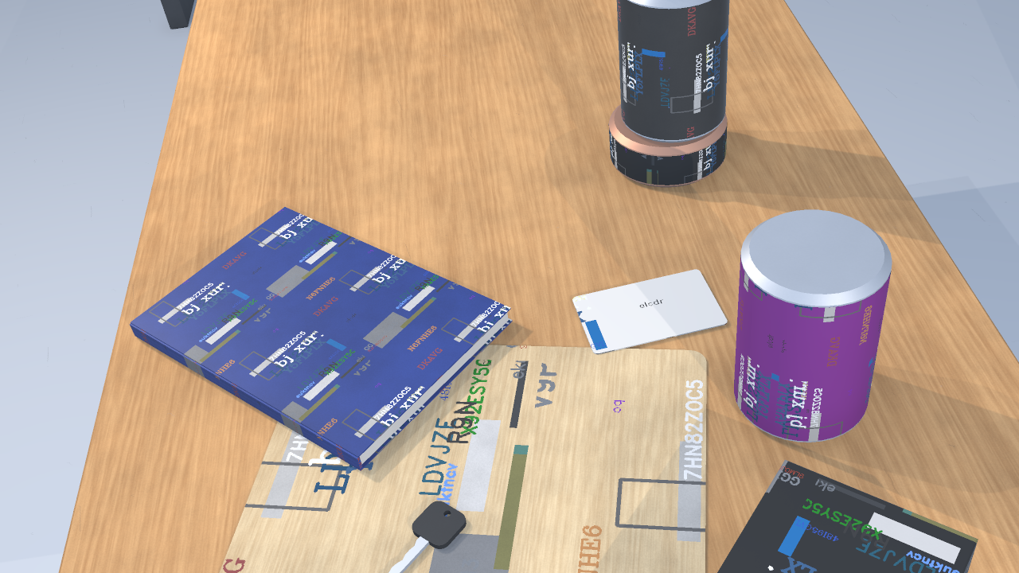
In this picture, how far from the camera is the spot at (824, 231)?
55.4 centimeters
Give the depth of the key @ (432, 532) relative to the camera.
56.9 centimeters
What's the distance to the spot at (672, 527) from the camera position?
55.9 centimeters
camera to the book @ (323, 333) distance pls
67.9 centimeters
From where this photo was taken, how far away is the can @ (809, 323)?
52.9 centimeters
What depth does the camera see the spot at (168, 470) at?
62.5 centimeters
